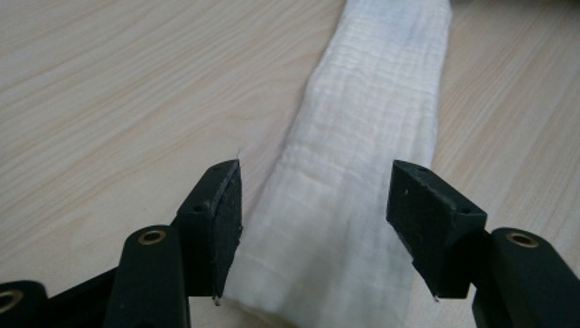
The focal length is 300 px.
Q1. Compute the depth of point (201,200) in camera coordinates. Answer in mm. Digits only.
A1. 75

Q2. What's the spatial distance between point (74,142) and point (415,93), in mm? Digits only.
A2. 208

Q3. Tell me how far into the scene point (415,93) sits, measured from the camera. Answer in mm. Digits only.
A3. 192

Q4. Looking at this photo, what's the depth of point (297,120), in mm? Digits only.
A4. 178

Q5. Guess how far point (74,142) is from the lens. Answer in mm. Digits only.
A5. 167

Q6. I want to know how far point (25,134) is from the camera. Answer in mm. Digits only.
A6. 169

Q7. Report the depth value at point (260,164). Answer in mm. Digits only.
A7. 163

